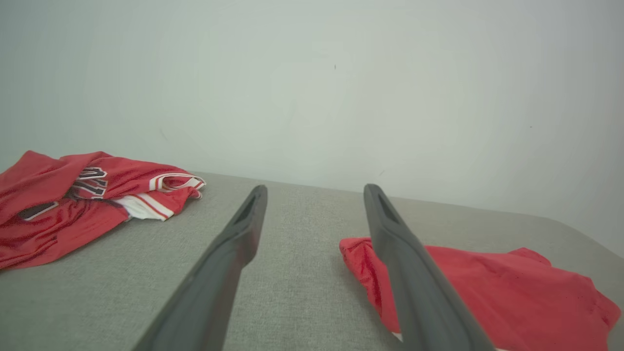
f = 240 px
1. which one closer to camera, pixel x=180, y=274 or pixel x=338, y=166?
pixel x=180, y=274
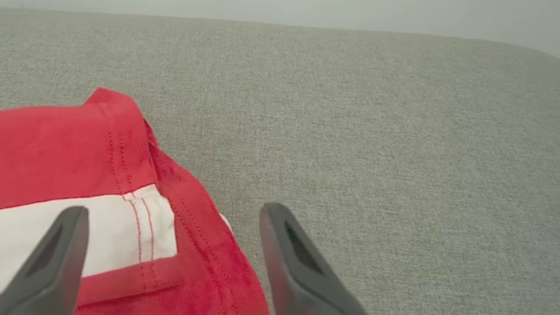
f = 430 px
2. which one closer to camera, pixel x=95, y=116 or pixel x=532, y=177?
pixel x=95, y=116
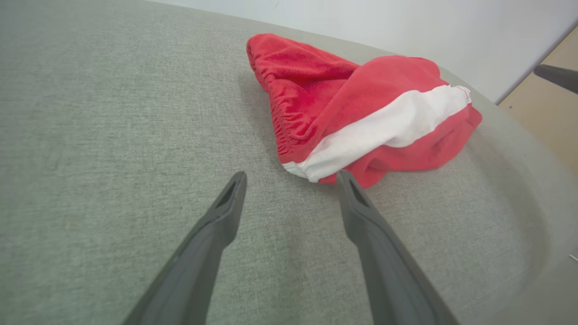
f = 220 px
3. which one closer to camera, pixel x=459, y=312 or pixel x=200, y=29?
pixel x=459, y=312
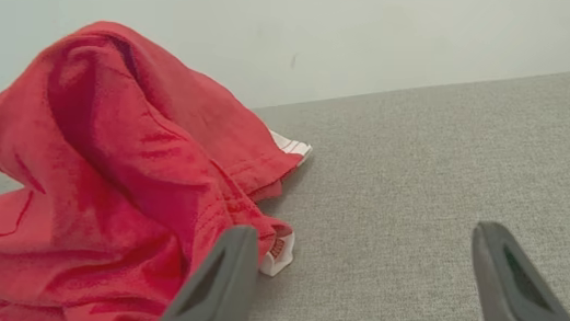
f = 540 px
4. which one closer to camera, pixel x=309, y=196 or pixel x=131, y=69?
pixel x=131, y=69
